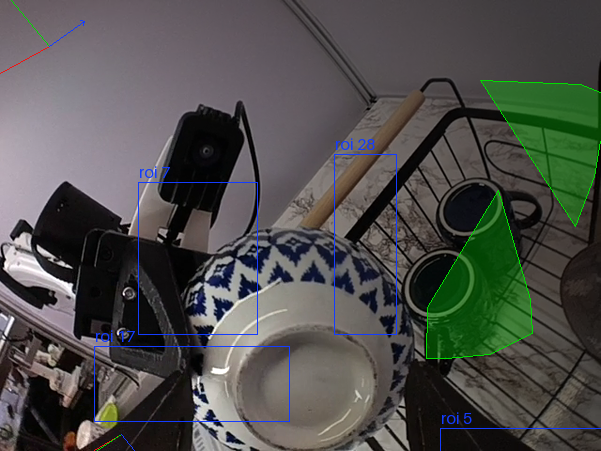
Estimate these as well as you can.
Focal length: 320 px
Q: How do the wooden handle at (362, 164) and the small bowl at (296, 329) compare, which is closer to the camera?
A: The small bowl
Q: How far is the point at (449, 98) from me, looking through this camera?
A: Approx. 59 centimeters
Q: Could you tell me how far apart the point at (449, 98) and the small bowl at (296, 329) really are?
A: Approx. 66 centimeters
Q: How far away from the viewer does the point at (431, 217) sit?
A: Approx. 46 centimeters
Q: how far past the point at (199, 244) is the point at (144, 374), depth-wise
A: Approx. 56 centimeters
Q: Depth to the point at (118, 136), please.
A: Approx. 62 centimeters
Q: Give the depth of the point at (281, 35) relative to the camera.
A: Approx. 70 centimeters
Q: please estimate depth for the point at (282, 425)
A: Approx. 9 centimeters
